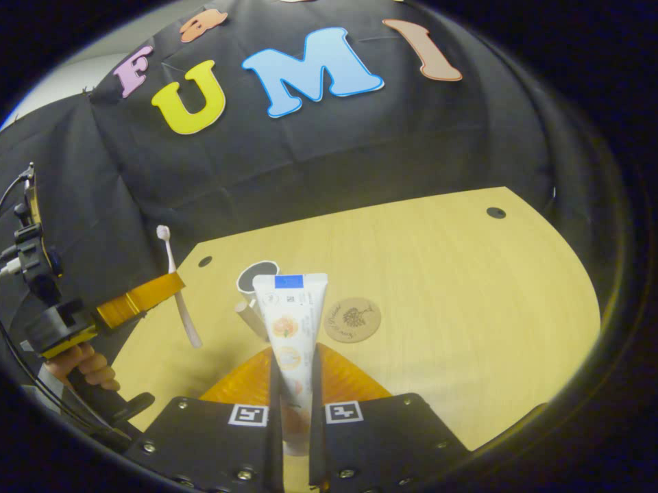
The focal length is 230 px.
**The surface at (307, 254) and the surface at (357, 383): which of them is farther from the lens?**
surface at (307, 254)

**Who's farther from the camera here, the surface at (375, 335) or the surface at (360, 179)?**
surface at (360, 179)

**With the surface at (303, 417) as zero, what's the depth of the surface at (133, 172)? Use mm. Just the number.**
515

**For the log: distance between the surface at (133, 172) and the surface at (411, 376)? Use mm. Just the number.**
1182

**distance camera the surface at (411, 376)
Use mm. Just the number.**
224

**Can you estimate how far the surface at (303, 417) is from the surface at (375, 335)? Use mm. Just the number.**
205

